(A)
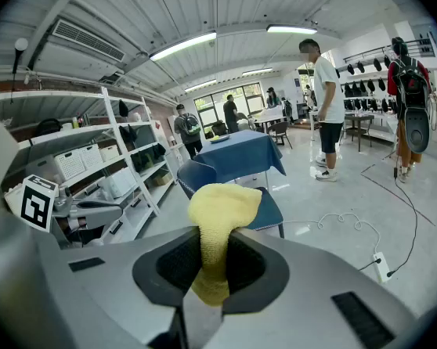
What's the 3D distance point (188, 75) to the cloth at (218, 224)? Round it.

4.7 m

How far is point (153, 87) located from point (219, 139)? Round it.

3.9 m

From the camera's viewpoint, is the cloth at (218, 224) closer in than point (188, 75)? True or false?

True

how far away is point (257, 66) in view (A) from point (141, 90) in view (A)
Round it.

4.3 m

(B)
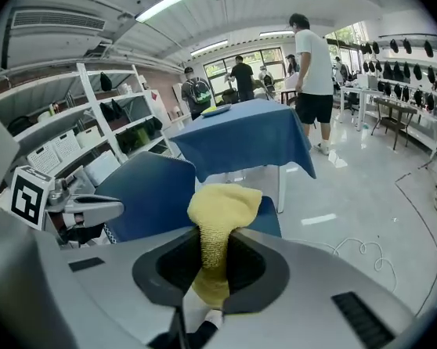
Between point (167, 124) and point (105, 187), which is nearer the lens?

Point (105, 187)

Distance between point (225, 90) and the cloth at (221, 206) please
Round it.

4.2 m

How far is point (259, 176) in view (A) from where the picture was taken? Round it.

1.9 m

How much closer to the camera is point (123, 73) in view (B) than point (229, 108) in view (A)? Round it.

2.0 m

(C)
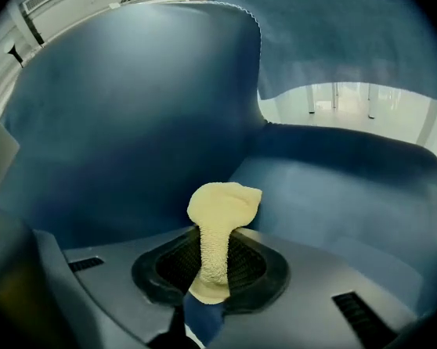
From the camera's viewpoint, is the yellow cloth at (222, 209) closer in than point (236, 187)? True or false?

True

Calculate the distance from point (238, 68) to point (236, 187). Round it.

0.2 m

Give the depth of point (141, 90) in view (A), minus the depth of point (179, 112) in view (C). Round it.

2.2 m

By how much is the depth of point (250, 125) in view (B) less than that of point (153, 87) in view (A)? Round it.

2.6 m

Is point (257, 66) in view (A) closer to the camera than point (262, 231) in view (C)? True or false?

False

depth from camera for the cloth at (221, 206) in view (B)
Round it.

0.1 m

